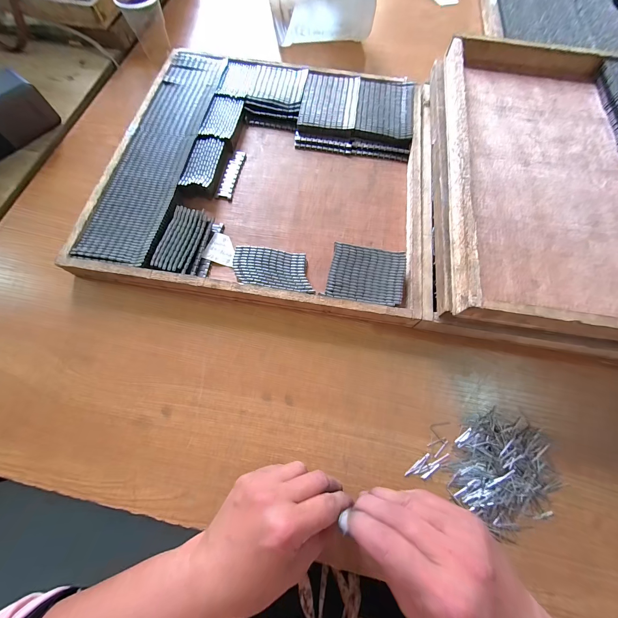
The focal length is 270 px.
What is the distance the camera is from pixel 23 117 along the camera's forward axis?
35.2cm

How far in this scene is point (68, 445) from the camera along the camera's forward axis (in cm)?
26.0

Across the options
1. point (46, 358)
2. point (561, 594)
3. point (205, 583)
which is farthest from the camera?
point (46, 358)

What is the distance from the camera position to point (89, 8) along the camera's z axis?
403mm

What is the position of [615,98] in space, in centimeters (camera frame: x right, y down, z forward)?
(38.7, -26.5, 33.5)

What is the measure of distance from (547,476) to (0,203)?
704mm

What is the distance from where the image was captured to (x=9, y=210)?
0.34m

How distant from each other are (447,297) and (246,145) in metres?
0.34

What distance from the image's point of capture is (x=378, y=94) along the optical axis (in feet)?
1.33

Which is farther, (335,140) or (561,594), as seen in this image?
(335,140)

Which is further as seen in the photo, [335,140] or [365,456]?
[335,140]

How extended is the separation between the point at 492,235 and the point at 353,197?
172 millimetres

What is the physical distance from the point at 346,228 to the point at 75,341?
33.6cm

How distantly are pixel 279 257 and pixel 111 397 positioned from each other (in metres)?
0.23

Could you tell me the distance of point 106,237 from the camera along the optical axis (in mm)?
305

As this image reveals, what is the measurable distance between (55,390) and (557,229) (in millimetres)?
546

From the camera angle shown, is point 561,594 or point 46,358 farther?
point 46,358

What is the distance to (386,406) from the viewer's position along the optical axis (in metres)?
0.27

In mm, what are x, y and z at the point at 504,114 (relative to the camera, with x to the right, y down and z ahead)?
(247, -245, 335)

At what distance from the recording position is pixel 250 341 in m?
0.29

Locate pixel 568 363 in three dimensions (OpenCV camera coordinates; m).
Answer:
(0.286, 0.060, 0.292)

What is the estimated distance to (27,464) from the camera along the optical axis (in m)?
0.25

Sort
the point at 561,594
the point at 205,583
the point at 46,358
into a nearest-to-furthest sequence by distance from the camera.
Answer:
the point at 205,583
the point at 561,594
the point at 46,358
